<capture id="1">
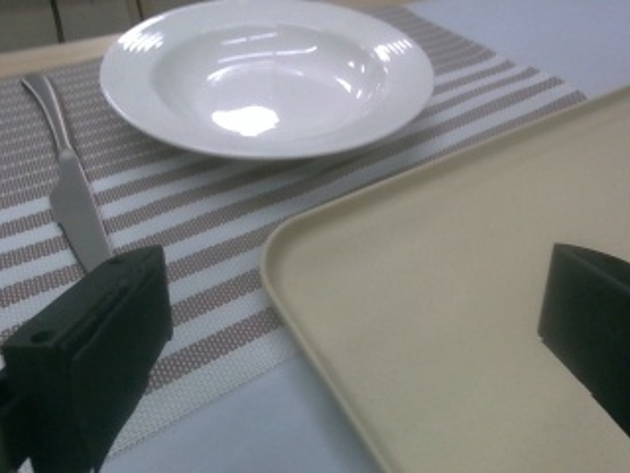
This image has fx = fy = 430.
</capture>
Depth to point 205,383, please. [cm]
16.8 cm
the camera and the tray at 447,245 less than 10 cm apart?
no
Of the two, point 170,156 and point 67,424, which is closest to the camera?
point 67,424
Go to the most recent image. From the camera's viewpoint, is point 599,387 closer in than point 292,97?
yes
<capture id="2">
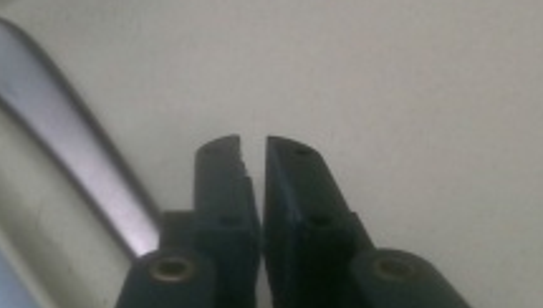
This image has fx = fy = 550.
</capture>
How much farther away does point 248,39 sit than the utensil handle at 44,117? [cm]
2.0 cm
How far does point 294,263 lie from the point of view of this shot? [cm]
7.8 cm
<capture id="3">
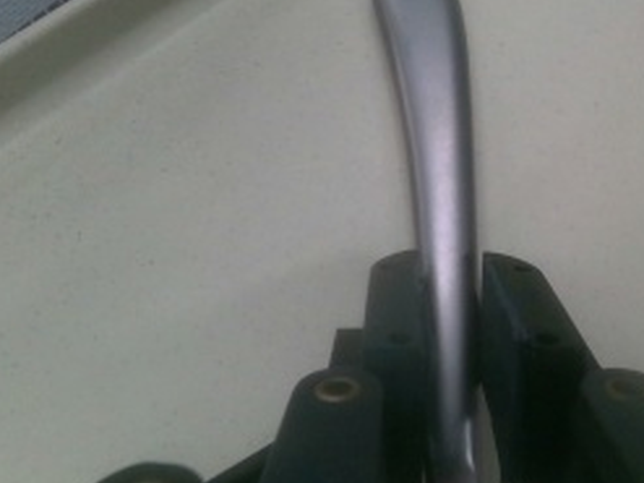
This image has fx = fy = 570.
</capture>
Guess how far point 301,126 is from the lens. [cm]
12.4 cm
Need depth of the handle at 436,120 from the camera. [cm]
10.1 cm
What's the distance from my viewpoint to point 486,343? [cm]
8.7 cm
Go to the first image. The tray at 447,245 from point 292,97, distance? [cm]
15.4 cm
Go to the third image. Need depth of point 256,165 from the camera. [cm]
12.2 cm
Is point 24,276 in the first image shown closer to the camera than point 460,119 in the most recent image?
no
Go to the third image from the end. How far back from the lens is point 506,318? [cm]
19.5 cm
